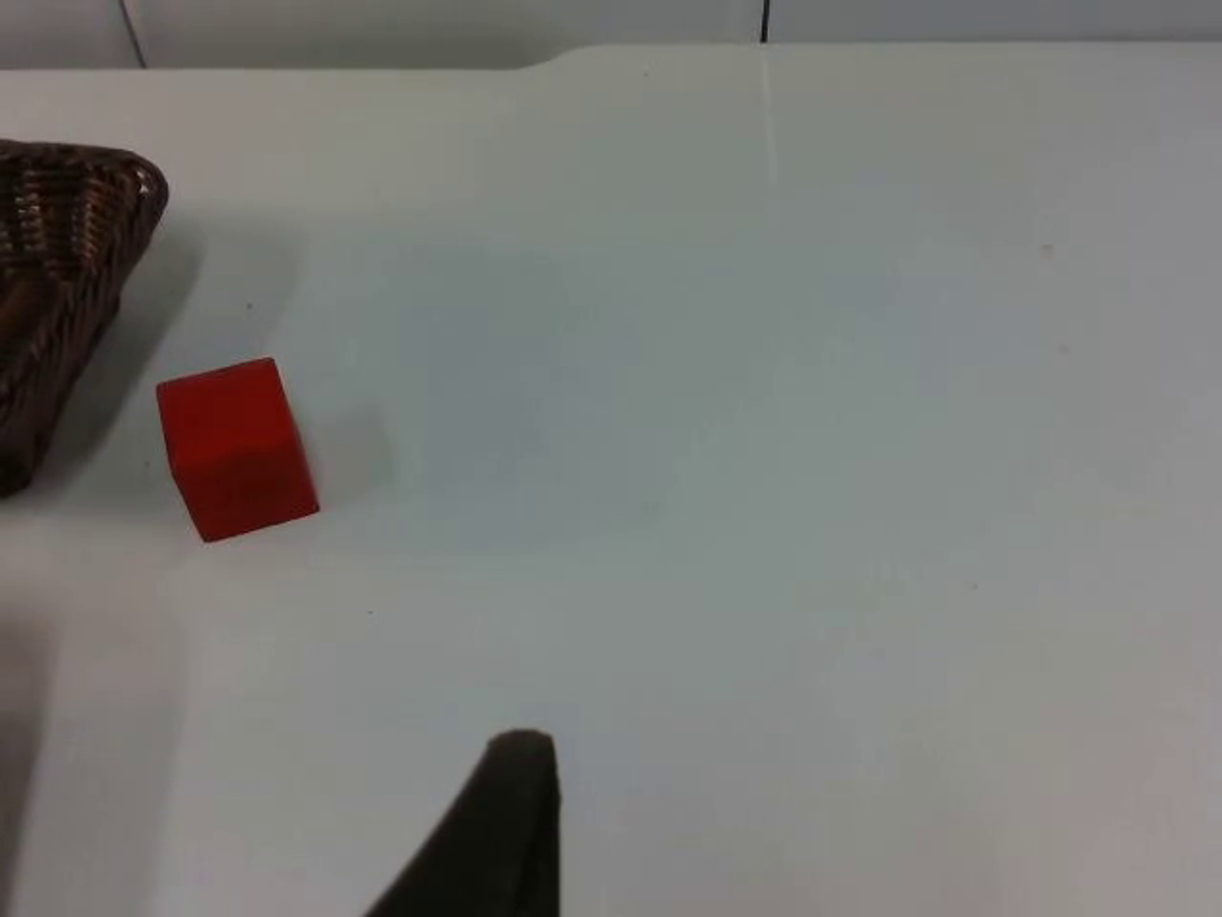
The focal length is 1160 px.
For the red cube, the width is 49 millimetres.
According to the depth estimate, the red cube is 456 millimetres from the camera.
